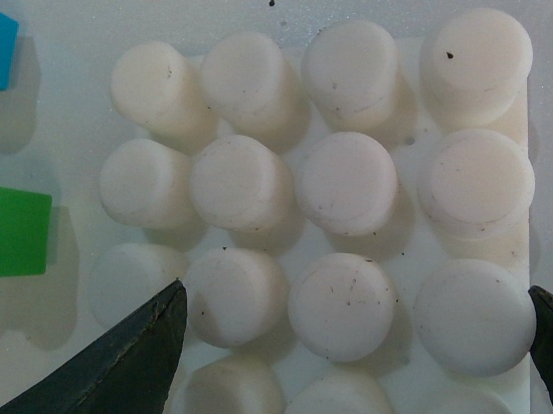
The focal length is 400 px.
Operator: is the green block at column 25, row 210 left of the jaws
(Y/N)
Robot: Y
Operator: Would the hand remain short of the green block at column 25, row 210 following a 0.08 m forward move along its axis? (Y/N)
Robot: N
